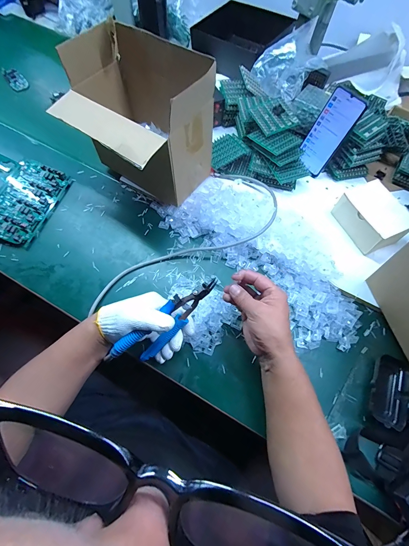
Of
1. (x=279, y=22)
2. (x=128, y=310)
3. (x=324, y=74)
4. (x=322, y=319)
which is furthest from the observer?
(x=279, y=22)

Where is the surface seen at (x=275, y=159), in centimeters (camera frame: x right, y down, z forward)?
(14.7, -23.6, 57.3)

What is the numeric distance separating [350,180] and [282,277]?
1.010 ft

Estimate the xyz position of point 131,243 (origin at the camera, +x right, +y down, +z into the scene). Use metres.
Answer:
(-0.149, -0.060, 0.566)

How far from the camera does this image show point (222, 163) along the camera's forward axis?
23.96 inches

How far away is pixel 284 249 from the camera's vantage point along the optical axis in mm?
516

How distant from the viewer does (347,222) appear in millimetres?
567

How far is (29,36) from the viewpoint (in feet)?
2.961

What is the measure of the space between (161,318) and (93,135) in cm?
32.2

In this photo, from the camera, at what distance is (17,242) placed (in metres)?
0.542

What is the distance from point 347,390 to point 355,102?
53.4 centimetres

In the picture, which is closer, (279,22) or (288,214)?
(288,214)

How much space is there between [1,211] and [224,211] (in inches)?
17.65

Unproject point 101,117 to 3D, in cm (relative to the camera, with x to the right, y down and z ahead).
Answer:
(-17.0, -25.5, 45.3)

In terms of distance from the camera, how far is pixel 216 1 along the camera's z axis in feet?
2.778

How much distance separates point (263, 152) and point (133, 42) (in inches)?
12.63

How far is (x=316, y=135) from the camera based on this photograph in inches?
23.69

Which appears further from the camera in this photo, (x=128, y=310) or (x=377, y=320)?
(x=377, y=320)

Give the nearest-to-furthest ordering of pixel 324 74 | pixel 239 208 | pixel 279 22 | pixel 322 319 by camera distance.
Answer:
pixel 322 319
pixel 239 208
pixel 324 74
pixel 279 22

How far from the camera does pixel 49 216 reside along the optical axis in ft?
1.900

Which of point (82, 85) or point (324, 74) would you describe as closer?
point (82, 85)

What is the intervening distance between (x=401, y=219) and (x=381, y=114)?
224 millimetres

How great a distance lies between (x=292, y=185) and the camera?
0.610 meters
